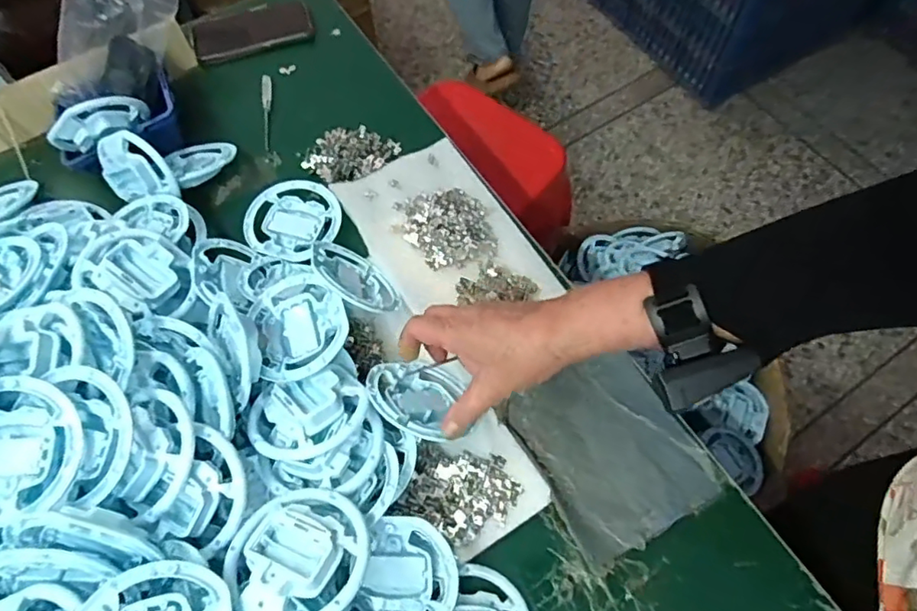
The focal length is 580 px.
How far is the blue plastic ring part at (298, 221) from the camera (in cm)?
66.0
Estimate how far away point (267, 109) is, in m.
0.742
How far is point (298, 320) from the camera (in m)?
0.522
